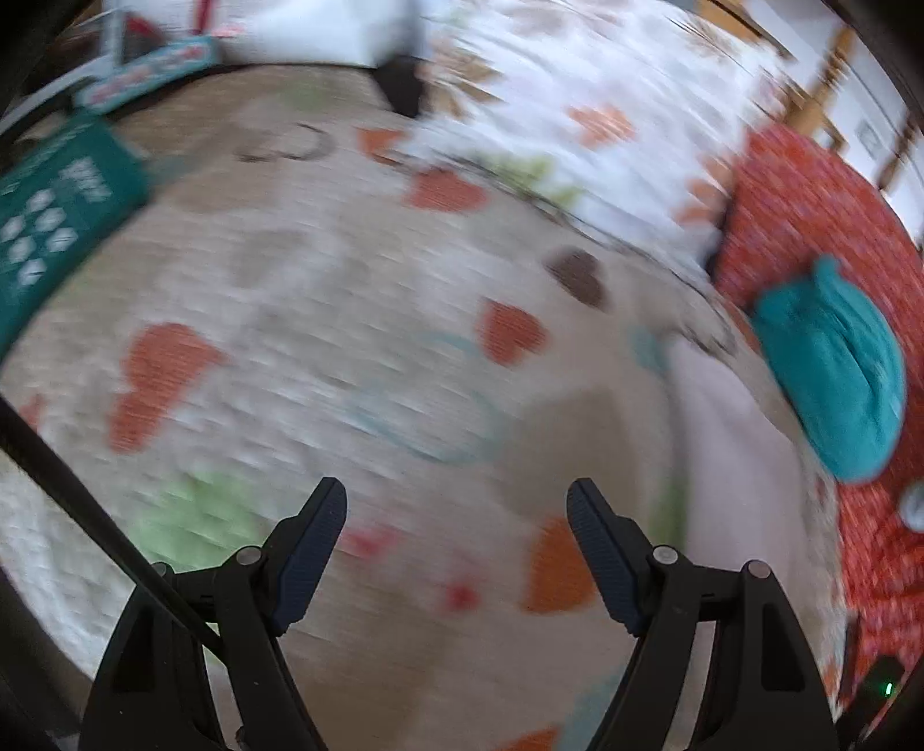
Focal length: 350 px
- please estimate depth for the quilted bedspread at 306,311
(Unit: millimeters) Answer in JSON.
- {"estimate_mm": 217}
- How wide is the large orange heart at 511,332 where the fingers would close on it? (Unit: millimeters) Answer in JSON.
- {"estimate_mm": 51}
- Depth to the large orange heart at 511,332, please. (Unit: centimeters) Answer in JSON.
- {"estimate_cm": 26}
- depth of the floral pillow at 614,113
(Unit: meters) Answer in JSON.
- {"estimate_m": 0.28}
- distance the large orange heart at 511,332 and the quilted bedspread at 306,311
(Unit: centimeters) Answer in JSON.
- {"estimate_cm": 15}
